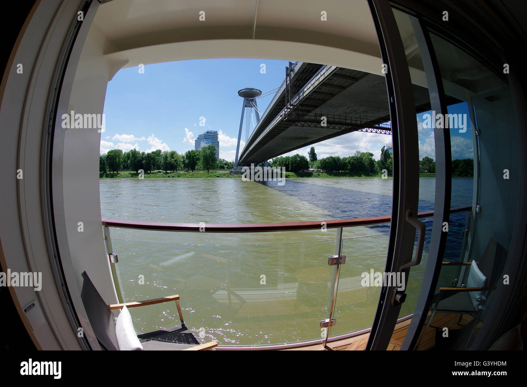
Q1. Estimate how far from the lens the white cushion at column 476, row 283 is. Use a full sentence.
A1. Relative to the camera, the white cushion at column 476, row 283 sits at a depth of 221 centimeters.

